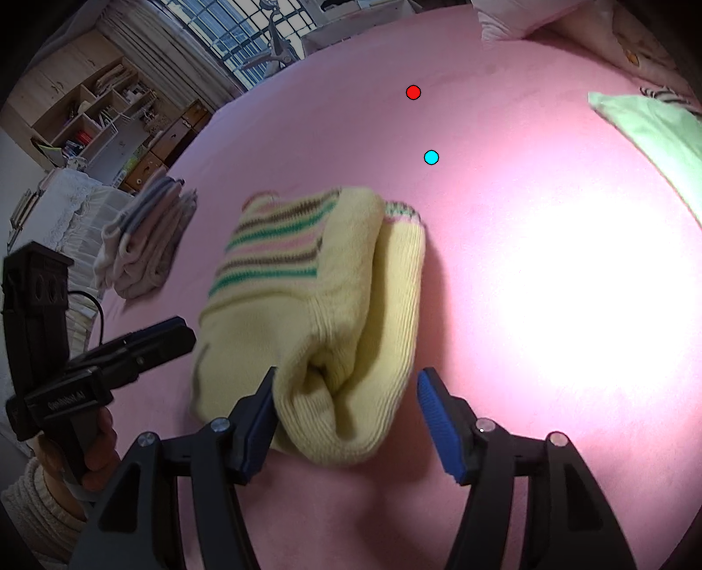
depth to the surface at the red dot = 30.9cm
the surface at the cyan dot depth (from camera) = 23.1cm
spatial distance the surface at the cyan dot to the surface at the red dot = 19.3cm
